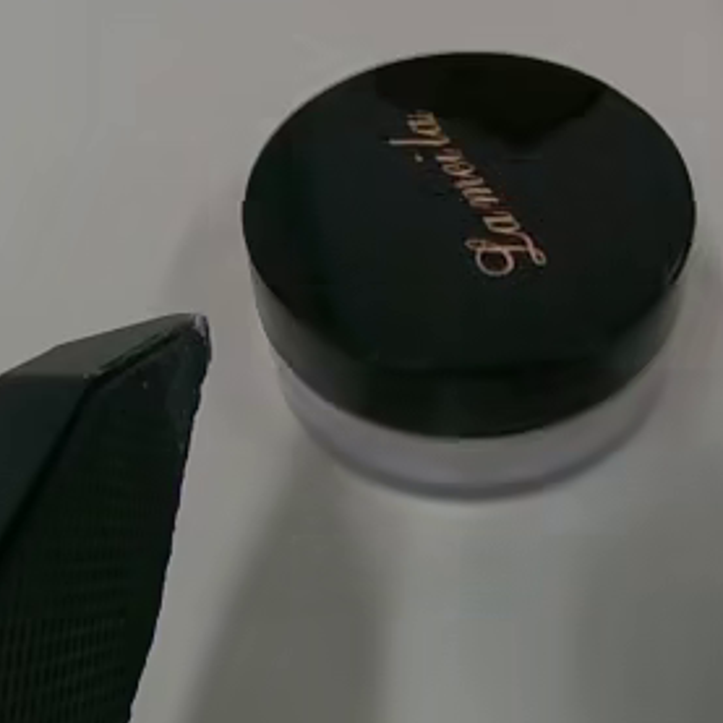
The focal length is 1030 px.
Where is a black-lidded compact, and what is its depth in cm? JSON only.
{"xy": [468, 217], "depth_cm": 11.8}
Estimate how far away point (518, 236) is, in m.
0.12
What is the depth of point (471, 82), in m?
0.13
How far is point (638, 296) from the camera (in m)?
0.11
